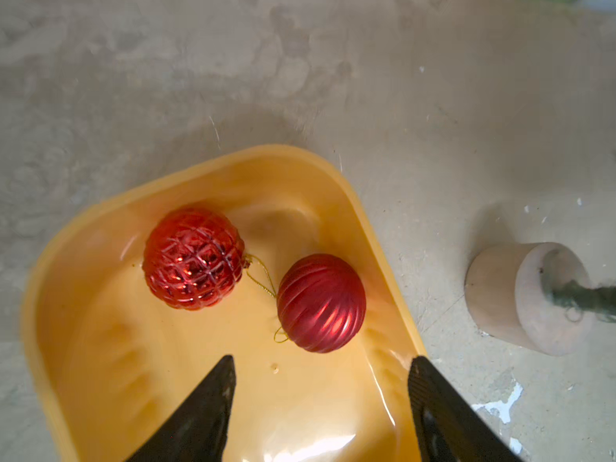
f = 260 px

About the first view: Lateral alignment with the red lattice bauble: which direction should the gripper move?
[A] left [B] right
[A]
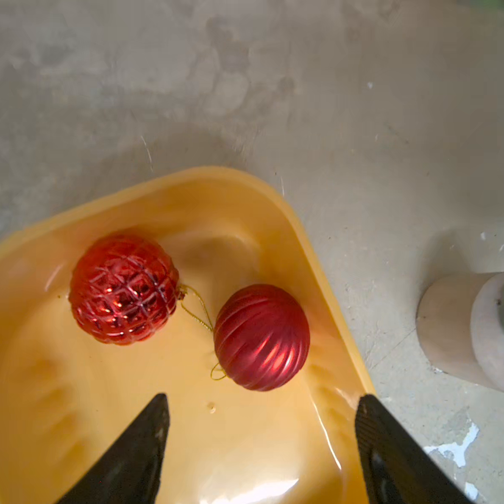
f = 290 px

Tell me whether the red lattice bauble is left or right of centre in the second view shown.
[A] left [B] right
[A]
